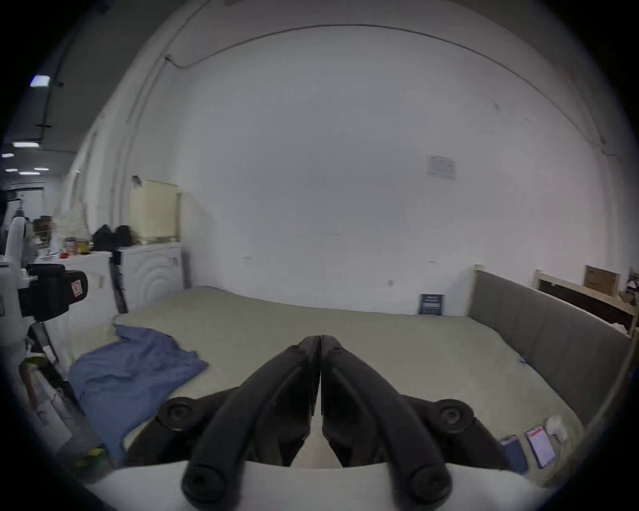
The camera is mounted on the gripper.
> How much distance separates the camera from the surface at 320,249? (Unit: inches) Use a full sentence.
In this image, the depth of the surface at 320,249 is roughly 46.9 inches.
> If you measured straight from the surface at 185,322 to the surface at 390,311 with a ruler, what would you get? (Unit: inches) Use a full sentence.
Measured point to point, the surface at 185,322 and the surface at 390,311 are 47.5 inches apart.
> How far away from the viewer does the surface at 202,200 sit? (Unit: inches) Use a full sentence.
The estimated depth of the surface at 202,200 from the camera is 52.0 inches.
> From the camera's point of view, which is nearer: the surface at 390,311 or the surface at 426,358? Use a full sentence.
For the surface at 390,311 versus the surface at 426,358, closer to the camera is the surface at 426,358.
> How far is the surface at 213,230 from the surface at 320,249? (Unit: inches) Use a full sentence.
Measured in 3D, the distance from the surface at 213,230 to the surface at 320,249 is 34.0 inches.
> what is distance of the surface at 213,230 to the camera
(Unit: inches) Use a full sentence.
The distance between the lens and the surface at 213,230 is 52.2 inches.
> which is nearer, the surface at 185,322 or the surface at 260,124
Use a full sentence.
Of the surface at 185,322 and the surface at 260,124, the one in front from the camera's view is the surface at 185,322.
